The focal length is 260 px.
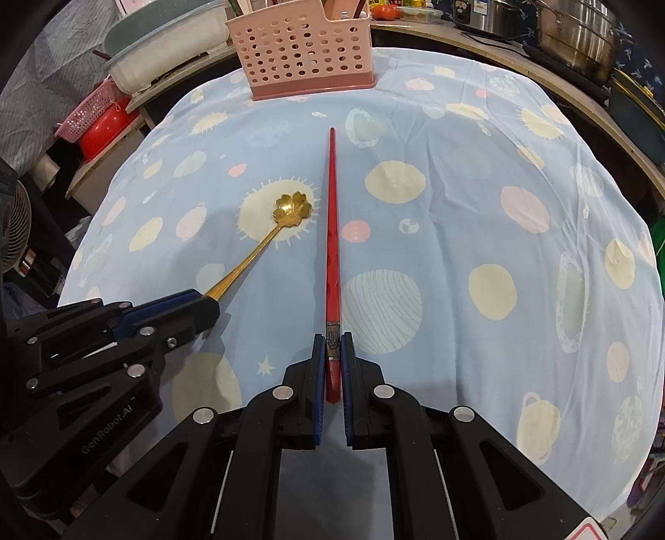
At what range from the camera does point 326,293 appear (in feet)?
0.465

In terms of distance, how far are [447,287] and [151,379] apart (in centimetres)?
14.9

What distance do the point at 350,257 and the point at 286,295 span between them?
4.6 cm

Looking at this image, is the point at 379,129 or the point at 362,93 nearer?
the point at 379,129

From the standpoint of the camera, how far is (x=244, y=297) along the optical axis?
0.155 metres

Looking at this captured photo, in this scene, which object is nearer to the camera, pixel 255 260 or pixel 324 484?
pixel 324 484

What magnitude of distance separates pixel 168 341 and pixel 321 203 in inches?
5.37

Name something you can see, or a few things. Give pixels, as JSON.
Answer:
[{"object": "red tub", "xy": [106, 128]}]

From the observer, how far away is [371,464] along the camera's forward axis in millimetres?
101

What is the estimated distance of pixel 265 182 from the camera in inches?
8.04

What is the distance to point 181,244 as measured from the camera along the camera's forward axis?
188 millimetres

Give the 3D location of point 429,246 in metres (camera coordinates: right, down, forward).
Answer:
(0.059, -0.021, 0.153)

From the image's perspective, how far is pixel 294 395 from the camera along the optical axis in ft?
0.258

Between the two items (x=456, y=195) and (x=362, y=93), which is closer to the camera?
(x=456, y=195)

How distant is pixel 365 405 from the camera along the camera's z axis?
0.258 feet

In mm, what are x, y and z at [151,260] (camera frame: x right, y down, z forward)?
(-162, -17, 186)

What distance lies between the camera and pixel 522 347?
11.5 centimetres

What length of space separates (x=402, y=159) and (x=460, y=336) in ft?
0.490
